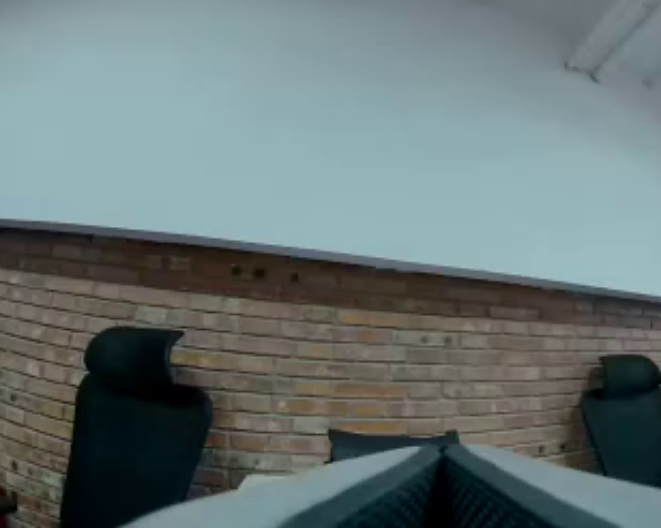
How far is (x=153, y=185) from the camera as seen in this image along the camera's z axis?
102.4cm

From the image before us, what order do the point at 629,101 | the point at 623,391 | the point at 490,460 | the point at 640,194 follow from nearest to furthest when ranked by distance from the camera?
1. the point at 490,460
2. the point at 623,391
3. the point at 640,194
4. the point at 629,101

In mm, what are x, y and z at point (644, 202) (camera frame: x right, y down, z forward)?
(1483, -351, 1080)

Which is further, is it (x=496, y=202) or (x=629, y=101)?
(x=629, y=101)

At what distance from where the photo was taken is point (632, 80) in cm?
140.7

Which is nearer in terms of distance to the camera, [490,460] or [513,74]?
[490,460]

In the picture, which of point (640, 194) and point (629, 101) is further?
point (629, 101)

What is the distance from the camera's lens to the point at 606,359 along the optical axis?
0.896 metres

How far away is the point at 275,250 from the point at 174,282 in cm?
36.2

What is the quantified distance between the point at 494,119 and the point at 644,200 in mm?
900

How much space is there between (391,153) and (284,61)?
562mm

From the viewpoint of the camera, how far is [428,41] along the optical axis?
49.66 inches

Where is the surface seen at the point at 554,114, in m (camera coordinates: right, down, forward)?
(0.981, -0.737, 1.197)

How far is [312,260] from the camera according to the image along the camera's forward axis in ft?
3.635

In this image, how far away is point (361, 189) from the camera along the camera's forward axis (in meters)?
1.030

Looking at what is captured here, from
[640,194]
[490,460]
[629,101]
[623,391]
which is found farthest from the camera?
[629,101]

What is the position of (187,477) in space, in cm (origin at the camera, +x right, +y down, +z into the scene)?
(-35.9, 47.1, 67.9)

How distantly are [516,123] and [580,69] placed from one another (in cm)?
83.1

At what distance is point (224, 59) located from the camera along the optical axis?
1181mm

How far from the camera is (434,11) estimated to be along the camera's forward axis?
134.0 cm

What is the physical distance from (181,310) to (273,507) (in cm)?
108.8

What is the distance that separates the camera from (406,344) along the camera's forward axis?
1.025m

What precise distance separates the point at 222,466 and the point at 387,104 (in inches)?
51.87
